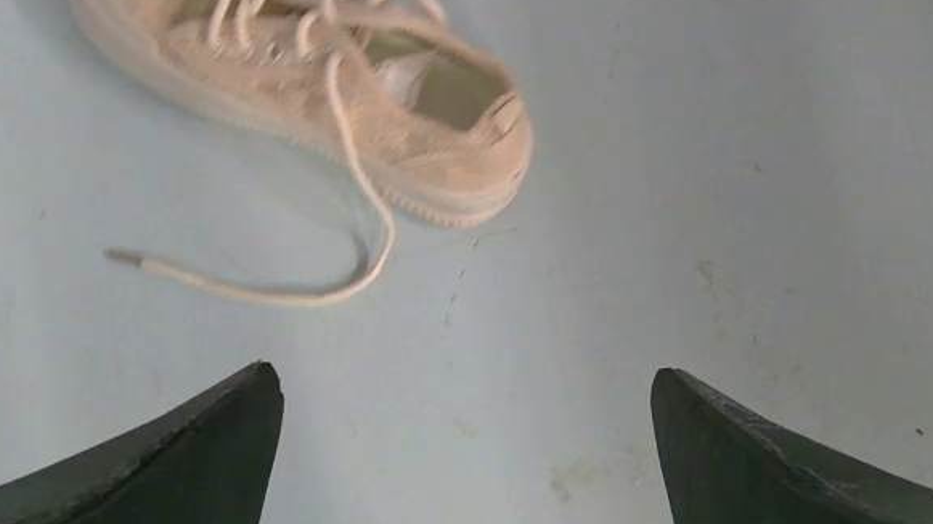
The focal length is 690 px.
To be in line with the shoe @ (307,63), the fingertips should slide 3 inches left.
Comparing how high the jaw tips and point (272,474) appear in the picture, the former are higher.
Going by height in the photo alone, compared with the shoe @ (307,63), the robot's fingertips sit lower.
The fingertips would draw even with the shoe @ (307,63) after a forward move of 8 inches.
